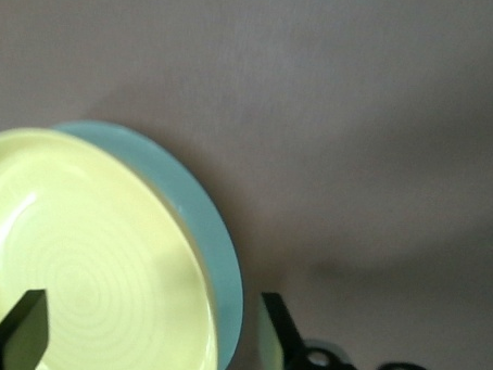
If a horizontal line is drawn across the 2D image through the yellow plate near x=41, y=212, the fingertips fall below it.
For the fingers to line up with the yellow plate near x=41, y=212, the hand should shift 73 millimetres left.
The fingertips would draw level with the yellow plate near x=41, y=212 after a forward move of 88 millimetres.
